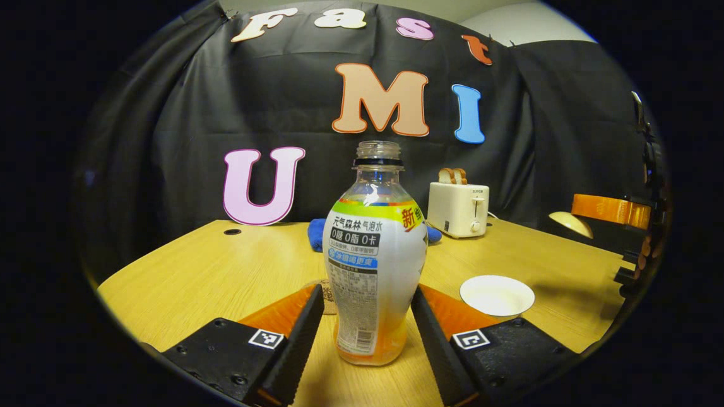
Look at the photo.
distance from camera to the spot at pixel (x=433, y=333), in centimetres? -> 7.8 cm
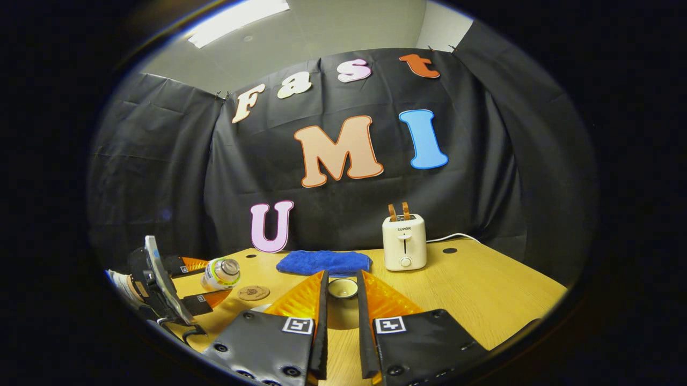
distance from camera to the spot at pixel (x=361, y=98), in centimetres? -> 77.9 cm
